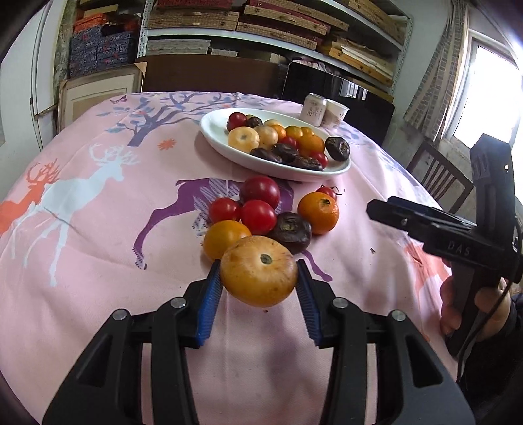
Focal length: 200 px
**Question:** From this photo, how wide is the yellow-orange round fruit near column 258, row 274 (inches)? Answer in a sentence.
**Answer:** A gripper closing on the yellow-orange round fruit near column 258, row 274 needs an opening of about 1.7 in.

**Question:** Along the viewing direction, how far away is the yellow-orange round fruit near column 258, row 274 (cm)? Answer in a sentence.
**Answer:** Measured from the camera, the yellow-orange round fruit near column 258, row 274 is 9.9 cm away.

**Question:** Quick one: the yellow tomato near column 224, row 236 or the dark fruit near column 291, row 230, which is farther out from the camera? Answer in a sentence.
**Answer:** Comparing the dark fruit near column 291, row 230 with the yellow tomato near column 224, row 236, the object at greater depth is the dark fruit.

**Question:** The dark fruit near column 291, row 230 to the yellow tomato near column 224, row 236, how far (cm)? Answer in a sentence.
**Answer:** From the dark fruit near column 291, row 230 to the yellow tomato near column 224, row 236 it is 6.5 cm.

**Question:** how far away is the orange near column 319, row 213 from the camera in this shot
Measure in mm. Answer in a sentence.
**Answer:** The distance between the lens and the orange near column 319, row 213 is 189 mm.

